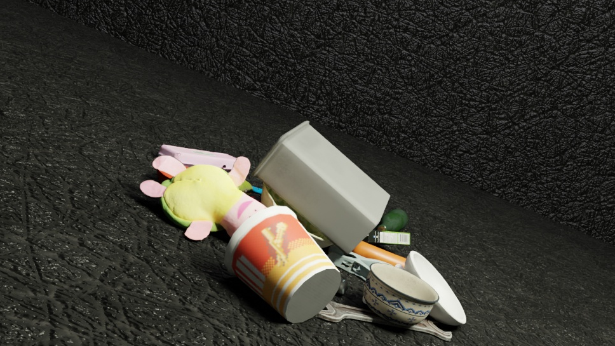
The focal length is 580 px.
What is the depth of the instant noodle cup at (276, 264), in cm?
79.9
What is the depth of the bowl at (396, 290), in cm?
89.8
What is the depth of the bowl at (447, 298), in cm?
100.5
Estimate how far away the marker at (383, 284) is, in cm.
98.3
